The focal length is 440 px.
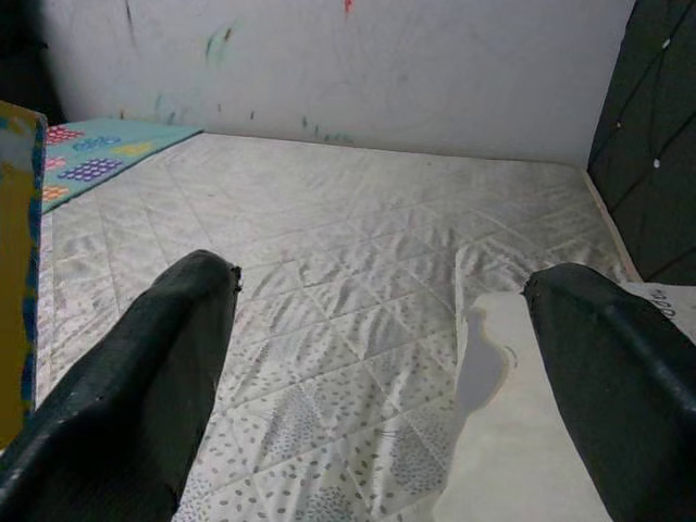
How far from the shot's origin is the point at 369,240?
0.898m

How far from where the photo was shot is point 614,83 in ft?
3.438

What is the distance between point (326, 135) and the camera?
140.8 centimetres

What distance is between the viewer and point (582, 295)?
82 millimetres

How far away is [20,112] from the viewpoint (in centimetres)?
25.6

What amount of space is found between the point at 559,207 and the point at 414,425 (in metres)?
0.689

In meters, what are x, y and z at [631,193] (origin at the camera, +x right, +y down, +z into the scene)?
(0.557, -0.126, 0.867)

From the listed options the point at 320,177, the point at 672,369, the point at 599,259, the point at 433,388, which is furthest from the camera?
the point at 320,177

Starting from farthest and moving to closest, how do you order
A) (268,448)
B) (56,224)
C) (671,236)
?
(56,224) > (671,236) > (268,448)

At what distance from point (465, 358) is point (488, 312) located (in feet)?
0.234

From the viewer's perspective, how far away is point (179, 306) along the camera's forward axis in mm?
72

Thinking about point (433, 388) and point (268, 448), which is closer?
point (268, 448)

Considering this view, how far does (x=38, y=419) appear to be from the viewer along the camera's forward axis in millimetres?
53

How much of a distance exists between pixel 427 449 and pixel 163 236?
2.243ft

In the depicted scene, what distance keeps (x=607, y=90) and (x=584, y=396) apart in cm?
126.7

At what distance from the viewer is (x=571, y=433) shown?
0.281 feet

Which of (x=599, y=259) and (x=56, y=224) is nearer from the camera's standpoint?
(x=599, y=259)

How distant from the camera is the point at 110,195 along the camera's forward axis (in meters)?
1.104

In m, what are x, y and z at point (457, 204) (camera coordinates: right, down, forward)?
(0.252, -0.120, 1.021)

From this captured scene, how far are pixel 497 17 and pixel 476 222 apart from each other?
561 millimetres

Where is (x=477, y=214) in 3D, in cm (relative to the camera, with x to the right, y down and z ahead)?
(28.7, -9.4, 97.9)

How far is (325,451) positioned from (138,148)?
1.206m

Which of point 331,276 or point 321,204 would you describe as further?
point 321,204
